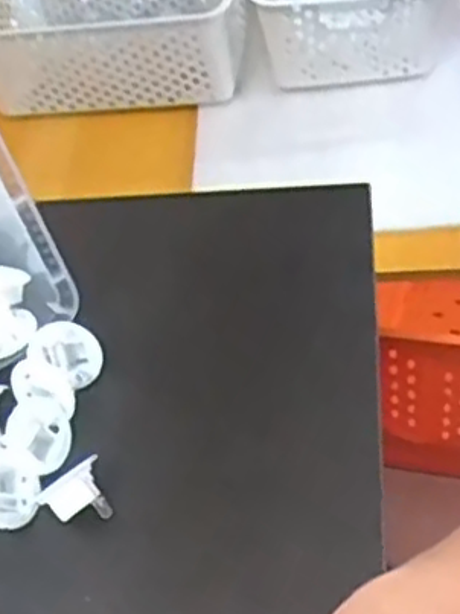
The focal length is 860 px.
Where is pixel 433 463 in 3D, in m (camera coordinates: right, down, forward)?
(0.286, 0.221, 1.182)

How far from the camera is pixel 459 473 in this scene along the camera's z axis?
3.834ft

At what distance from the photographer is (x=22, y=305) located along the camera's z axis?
0.449m

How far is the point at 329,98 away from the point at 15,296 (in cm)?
56.2

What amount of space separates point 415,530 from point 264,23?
2.272ft

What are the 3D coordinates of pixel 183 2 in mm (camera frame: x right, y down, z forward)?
(-53, -374, 1102)

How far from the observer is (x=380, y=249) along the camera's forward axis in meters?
0.819

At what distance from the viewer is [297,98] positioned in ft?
3.101

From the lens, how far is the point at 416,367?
3.451ft

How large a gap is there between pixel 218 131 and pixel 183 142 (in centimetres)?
3.9

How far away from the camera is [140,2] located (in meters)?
1.117

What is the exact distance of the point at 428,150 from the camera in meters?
0.879

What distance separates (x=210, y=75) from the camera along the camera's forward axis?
96.1 centimetres

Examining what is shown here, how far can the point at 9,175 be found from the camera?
399mm

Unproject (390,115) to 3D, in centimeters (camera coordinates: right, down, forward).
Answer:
(16.6, -19.6, 88.3)
